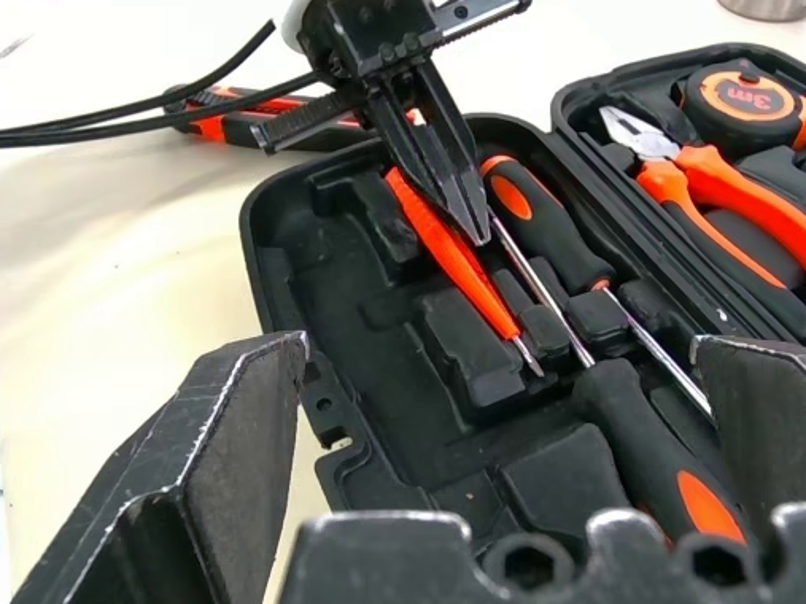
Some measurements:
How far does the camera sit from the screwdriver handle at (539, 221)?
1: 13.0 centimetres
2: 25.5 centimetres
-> 2
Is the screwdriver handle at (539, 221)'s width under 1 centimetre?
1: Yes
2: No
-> 2
